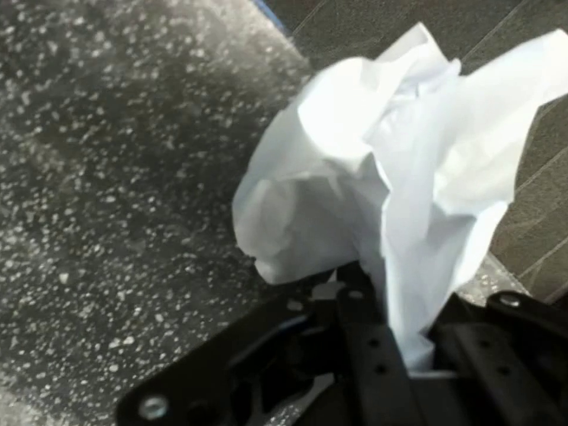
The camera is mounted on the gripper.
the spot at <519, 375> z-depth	8.6 centimeters
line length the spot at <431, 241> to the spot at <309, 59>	8.4 centimeters
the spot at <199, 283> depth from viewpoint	19.0 centimeters
